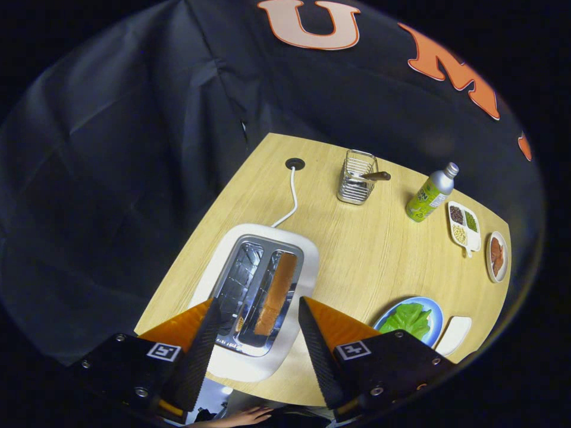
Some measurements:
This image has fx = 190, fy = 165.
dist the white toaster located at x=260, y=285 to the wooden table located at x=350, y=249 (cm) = 25.8
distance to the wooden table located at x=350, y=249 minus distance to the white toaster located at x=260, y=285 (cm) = 19.8
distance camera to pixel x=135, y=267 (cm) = 56.9
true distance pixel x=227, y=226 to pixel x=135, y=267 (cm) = 50.2
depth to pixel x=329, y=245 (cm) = 40.7
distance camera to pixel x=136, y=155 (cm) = 51.2
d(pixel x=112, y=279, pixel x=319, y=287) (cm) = 68.9
